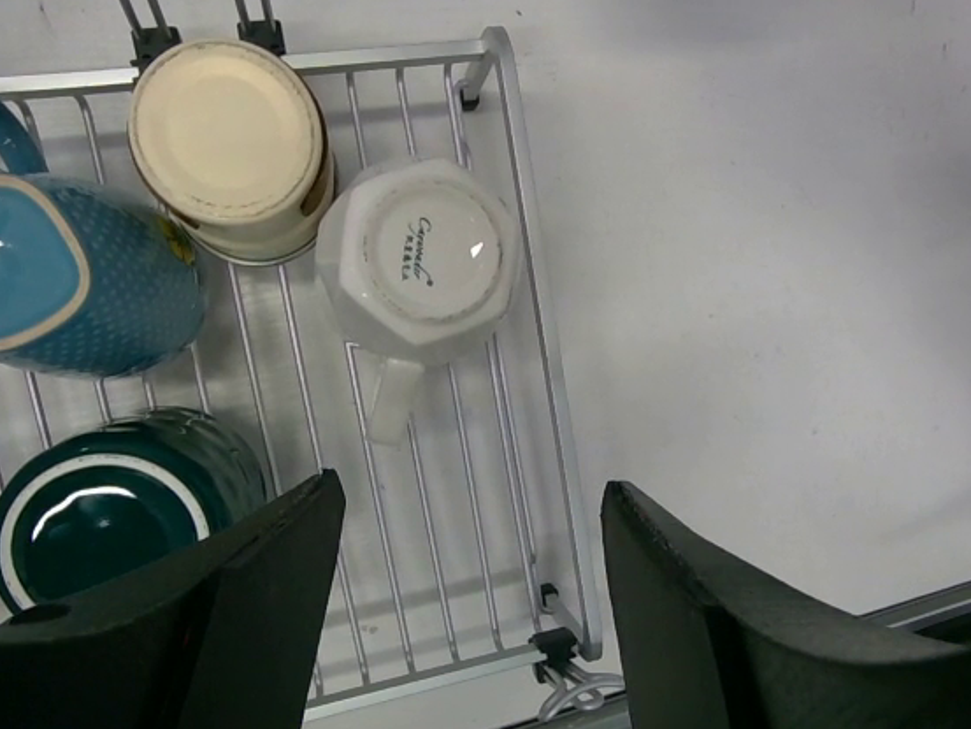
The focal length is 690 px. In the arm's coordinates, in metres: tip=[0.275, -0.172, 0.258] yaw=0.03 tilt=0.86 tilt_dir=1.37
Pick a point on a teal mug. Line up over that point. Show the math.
Teal mug: pixel (106, 513)
Where the gripper would land: (397, 433)
Offset right in the image ≈ -0.105 m
Offset up in the image ≈ -0.025 m
Image right, in the arm's axes = (cos(yaw), sin(yaw)) = (cos(0.03), sin(0.03)) = (1.000, 0.030)
Image up, in the arm's axes = (-sin(yaw), cos(yaw)) = (-0.030, 1.000)
Move = offset right × image right + offset up × image up = -0.105 × (1.000, 0.030) + (-0.025) × (-0.030, 1.000) = (-0.104, -0.028) m
New position = tip + move = (0.275, -0.172) + (-0.104, -0.028) = (0.171, -0.200) m
Distance to move = √((-0.104)² + (-0.028)²) = 0.108 m
Lined up already (within 0.02 m)? 0.108 ≥ 0.02, so no
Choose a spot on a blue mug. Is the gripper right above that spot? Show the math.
Blue mug: pixel (27, 283)
Where the gripper would land: (397, 433)
Offset right in the image ≈ -0.120 m
Offset up in the image ≈ 0.052 m
Image right, in the arm's axes = (cos(yaw), sin(yaw)) = (cos(0.03), sin(0.03)) = (1.000, 0.030)
Image up, in the arm's axes = (-sin(yaw), cos(yaw)) = (-0.030, 1.000)
Move = offset right × image right + offset up × image up = -0.120 × (1.000, 0.030) + 0.052 × (-0.030, 1.000) = (-0.122, 0.048) m
New position = tip + move = (0.275, -0.172) + (-0.122, 0.048) = (0.153, -0.124) m
Distance to move = √((-0.122)² + 0.048²) = 0.131 m
Lined up (within 0.02 m)? 0.131 ≥ 0.02, so no
